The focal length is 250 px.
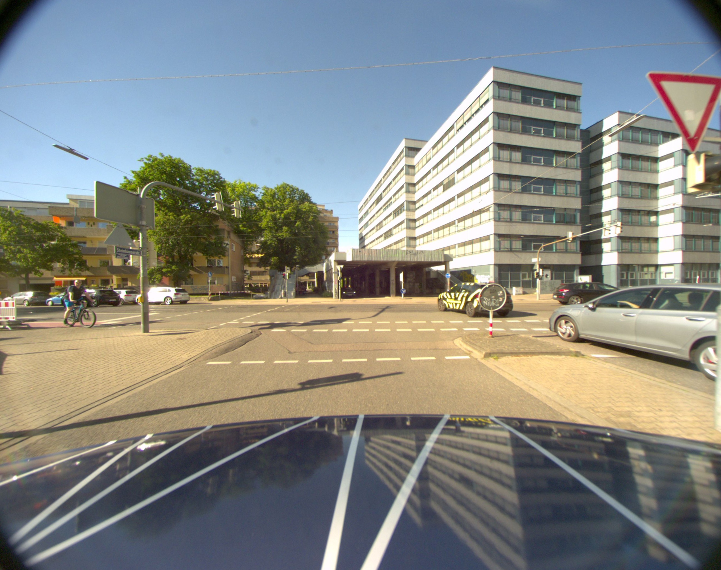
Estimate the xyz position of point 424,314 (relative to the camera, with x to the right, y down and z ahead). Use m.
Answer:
(3.31, 1.40, 13.48)

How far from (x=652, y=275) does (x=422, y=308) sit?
4279 cm

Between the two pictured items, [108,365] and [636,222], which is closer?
[108,365]

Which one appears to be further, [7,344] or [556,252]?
[556,252]

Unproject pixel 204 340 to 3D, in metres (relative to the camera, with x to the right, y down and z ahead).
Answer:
(-4.67, 1.57, 7.52)

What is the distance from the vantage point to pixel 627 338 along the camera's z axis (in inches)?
193

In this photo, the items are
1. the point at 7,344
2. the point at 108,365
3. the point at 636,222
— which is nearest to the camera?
the point at 108,365

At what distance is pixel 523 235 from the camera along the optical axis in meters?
32.5

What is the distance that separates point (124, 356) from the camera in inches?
239

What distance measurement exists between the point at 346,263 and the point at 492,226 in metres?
19.7

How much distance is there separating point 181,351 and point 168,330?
4573 mm

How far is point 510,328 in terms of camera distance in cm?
896

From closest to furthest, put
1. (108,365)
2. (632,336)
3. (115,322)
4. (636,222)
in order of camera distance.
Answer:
(632,336) → (108,365) → (115,322) → (636,222)

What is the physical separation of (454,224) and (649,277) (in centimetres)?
3462

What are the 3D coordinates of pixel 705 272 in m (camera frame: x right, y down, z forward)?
(47.63, -2.18, 35.15)

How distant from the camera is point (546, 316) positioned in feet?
38.8

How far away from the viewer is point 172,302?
23.2 metres

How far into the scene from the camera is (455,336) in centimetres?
779

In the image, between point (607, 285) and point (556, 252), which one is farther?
point (607, 285)

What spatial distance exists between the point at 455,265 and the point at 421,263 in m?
5.86

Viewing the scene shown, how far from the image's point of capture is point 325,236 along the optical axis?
180 ft

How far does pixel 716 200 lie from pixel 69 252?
46.5 metres

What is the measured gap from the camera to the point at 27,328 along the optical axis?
982 centimetres
